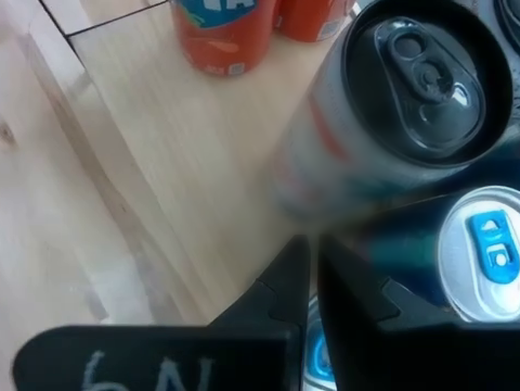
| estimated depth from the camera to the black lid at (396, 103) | 9.7 cm |
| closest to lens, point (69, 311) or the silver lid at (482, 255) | The silver lid at (482, 255) |
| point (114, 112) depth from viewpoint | 23.9 cm |
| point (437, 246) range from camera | 11.2 cm |
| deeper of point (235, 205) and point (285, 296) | Point (235, 205) |
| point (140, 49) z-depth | 24.7 cm |
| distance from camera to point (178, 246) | 27.5 cm |
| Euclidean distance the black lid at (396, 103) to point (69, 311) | 26.1 cm |
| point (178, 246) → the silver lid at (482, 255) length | 21.2 cm |
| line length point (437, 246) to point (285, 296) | 6.9 cm |
